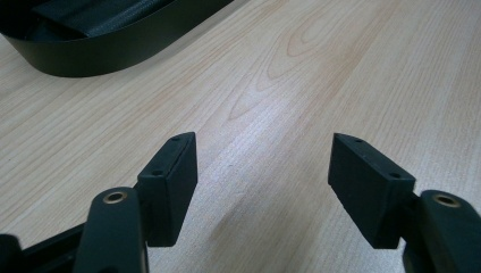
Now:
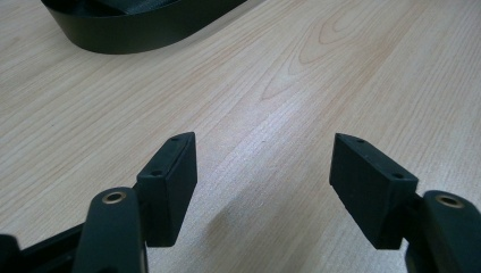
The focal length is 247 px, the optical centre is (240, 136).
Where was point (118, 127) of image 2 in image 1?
[81, 158]
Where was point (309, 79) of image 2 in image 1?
[277, 94]
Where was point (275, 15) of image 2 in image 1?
[243, 27]
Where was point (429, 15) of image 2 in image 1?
[395, 22]
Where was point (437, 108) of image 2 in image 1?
[403, 119]
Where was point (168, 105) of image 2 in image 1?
[133, 130]
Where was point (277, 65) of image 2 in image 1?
[245, 81]
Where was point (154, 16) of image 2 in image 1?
[116, 37]
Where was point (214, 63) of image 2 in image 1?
[182, 82]
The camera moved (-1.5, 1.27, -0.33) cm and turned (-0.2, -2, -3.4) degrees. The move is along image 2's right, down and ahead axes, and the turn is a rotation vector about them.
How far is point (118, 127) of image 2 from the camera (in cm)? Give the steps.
Same point in image 1: (81, 158)
Lens distortion: small
With the camera's turn undone = (81, 158) rotated by (0.2, 2, 3.4) degrees = (92, 148)
Disparity in x = 92 − 118 = -26 px
Pixels from centre = 92 − 240 = -148 px
Depth = (focal length × move right − pixels from centre × move ahead) / disparity = (247 × (-1.5) − (-148) × (-0.33)) / (-26) = (-370.5 − 48.84) / (-26) = -419.34 / (-26) = 16.1 cm
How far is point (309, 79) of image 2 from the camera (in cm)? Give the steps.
Same point in image 1: (277, 94)
Lens distortion: small
With the camera's turn undone = (277, 94) rotated by (0.2, 2, 3.4) degrees = (288, 95)
Disparity in x = 288 − 309 = -21 px
Pixels from centre = 288 − 240 = 48 px
Depth = (focal length × move right − pixels from centre × move ahead) / disparity = (247 × (-1.5) − 48 × (-0.33)) / (-21) = (-370.5 − (-15.84)) / (-21) = -354.66 / (-21) = 16.9 cm
